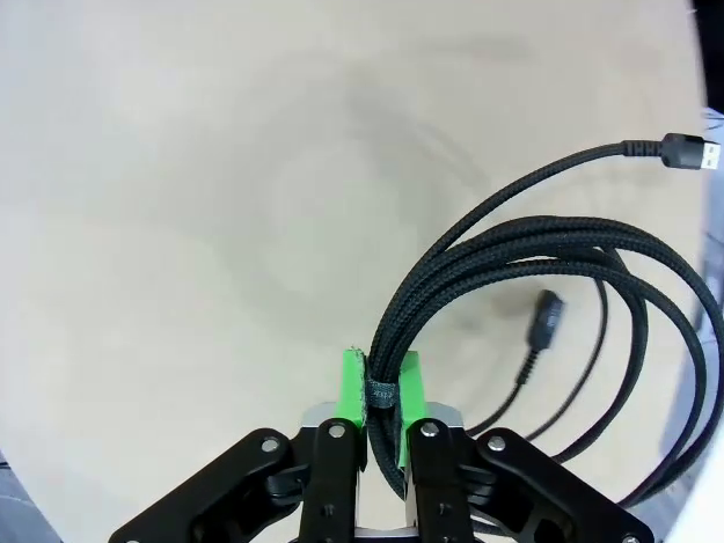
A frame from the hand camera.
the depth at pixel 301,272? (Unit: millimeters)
It's about 220 millimeters away.

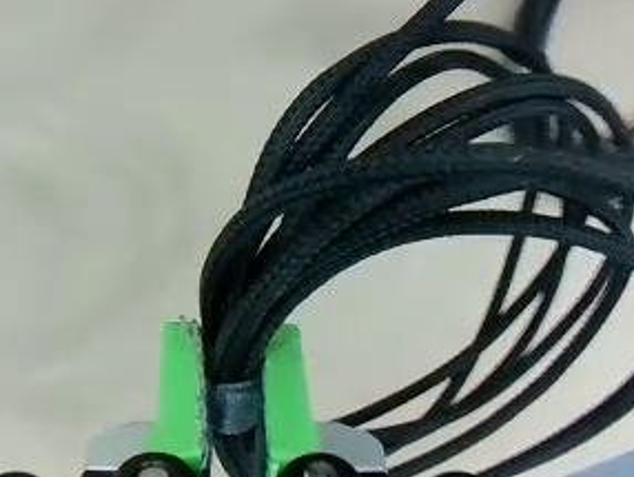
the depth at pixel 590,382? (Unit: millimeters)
It's about 442 millimeters away.

